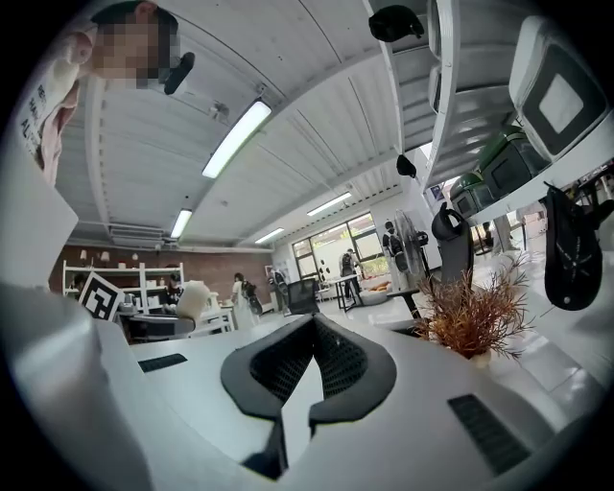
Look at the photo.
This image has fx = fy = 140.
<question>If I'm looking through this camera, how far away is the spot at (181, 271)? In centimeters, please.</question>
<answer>I'd estimate 288.5cm.</answer>
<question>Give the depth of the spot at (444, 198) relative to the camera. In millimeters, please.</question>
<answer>I'd say 3190mm.</answer>
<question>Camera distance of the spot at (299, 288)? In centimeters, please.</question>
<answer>Estimated at 218.2cm.</answer>
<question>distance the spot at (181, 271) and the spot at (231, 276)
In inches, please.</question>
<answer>Roughly 70.1in in a straight line.</answer>
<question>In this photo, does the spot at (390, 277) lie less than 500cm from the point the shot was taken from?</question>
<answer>yes</answer>
